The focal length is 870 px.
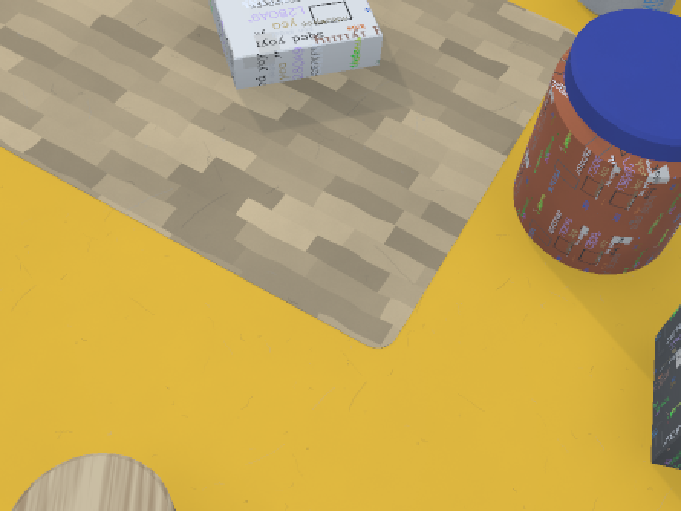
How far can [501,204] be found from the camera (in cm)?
46.0

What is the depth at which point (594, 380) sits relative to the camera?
0.410m

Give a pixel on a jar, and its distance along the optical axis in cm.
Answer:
(628,139), 35.2 cm

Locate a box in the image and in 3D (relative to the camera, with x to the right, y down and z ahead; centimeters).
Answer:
[293, 20], at (-2.6, -13.1, 48.5)

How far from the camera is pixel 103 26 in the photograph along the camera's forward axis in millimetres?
510

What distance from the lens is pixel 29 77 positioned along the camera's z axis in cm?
48.8

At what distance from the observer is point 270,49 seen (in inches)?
18.63

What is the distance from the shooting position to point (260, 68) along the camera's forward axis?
18.91 inches

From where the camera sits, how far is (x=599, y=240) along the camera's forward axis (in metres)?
0.409

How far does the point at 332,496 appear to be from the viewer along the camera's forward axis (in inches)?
14.90

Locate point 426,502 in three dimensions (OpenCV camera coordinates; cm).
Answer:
(3.7, 10.6, 37.8)
